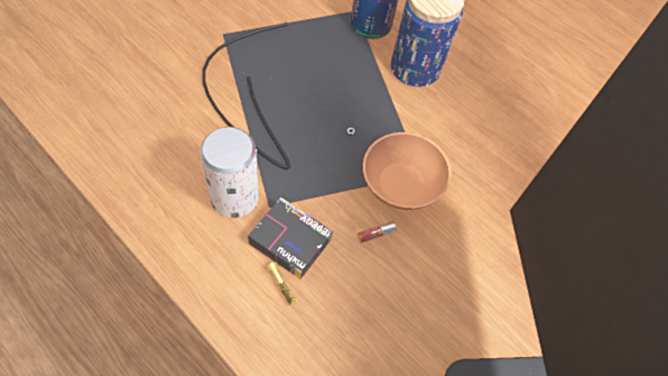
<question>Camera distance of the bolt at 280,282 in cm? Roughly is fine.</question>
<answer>73 centimeters</answer>
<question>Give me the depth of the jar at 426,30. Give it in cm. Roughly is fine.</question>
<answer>81 centimeters</answer>
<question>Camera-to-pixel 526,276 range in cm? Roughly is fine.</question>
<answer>67 centimeters</answer>
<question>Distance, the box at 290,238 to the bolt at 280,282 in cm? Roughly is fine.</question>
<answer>6 centimeters</answer>
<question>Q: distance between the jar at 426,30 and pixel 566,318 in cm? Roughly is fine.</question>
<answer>42 centimeters</answer>
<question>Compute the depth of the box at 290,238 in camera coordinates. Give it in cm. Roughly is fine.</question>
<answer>75 centimeters</answer>
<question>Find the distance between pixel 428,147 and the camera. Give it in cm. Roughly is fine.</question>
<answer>83 centimeters</answer>
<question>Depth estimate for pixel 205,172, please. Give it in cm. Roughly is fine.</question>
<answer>70 centimeters</answer>
